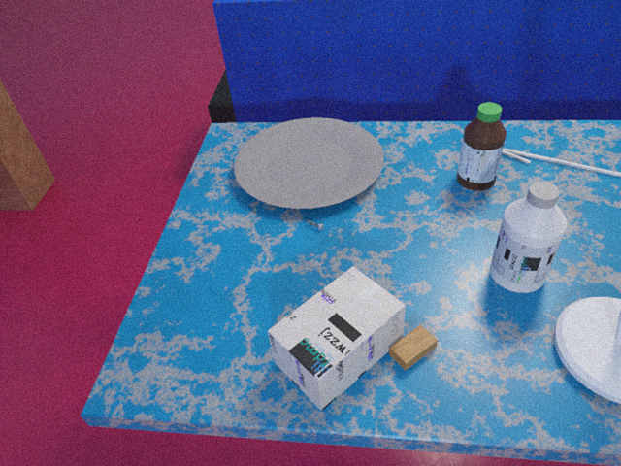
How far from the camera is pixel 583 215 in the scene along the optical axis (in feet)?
2.237

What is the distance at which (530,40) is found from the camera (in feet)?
3.069

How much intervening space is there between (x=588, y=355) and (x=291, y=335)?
0.307m

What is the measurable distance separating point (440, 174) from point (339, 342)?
0.382 meters

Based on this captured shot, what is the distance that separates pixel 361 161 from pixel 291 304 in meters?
0.290

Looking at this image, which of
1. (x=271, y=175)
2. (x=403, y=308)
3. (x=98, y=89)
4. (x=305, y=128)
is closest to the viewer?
(x=403, y=308)

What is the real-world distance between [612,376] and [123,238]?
64.23 inches

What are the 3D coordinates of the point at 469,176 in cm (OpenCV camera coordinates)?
(23.1, -8.3, 72.2)

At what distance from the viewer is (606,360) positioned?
50.6 cm

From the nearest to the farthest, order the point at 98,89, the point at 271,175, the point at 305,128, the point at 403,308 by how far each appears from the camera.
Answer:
1. the point at 403,308
2. the point at 271,175
3. the point at 305,128
4. the point at 98,89

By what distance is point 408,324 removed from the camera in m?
0.576

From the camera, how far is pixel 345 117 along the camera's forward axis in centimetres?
109.5

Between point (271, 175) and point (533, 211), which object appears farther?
point (271, 175)

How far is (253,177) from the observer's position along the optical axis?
2.556ft

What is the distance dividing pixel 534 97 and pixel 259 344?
793 mm

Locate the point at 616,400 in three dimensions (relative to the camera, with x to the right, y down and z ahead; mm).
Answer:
(301, 164, 486)

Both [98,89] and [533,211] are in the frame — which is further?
[98,89]

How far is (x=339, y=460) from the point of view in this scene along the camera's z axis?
1182 millimetres

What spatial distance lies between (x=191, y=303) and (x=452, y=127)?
0.532 m

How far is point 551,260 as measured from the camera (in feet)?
1.860

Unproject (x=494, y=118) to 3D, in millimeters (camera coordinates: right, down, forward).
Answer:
(246, -153, 664)

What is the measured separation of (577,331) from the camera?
533 mm

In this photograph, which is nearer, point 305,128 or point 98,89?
point 305,128
